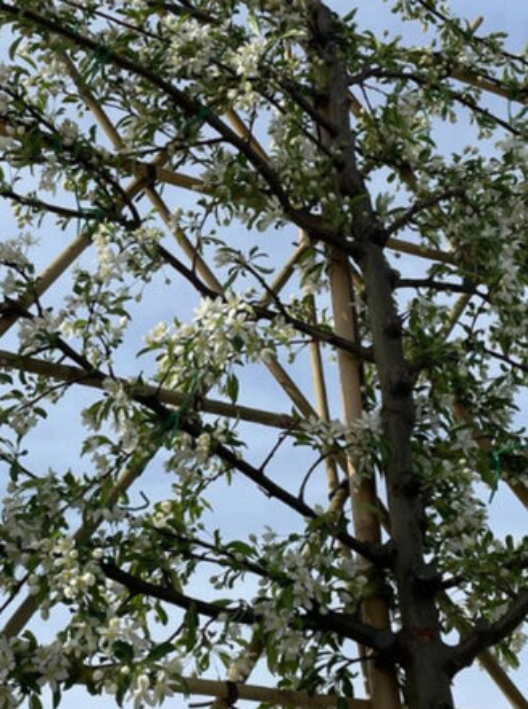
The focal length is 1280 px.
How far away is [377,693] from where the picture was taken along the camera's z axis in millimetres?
2561

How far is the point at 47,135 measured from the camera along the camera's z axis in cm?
261

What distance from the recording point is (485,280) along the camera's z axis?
2842 mm

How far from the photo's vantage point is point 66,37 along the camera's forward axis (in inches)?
108

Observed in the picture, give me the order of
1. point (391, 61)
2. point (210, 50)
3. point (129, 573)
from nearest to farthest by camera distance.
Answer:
point (129, 573)
point (210, 50)
point (391, 61)

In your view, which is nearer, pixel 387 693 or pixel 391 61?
pixel 387 693

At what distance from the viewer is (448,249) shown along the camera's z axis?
3357 millimetres

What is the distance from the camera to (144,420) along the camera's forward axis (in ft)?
7.79

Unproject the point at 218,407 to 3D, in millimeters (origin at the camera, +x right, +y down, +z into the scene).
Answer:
(-93, 107, 2589)

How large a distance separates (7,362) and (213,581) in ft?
1.80

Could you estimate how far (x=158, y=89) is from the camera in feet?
9.42

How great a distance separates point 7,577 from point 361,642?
708 mm

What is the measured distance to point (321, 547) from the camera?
2.41 meters

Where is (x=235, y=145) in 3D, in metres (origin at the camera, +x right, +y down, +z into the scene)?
(-0.06, -0.45, 2.77)

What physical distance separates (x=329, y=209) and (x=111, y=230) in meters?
0.58

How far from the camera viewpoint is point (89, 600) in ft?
7.00

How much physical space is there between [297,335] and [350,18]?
908mm

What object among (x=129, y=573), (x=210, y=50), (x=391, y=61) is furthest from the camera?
(x=391, y=61)

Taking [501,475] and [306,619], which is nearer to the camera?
[306,619]

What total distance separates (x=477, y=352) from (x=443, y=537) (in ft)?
1.75

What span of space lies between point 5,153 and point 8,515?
0.80m

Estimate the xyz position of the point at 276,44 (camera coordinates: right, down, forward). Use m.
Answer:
(0.03, -0.73, 3.01)

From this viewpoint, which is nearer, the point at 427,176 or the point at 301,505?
the point at 301,505
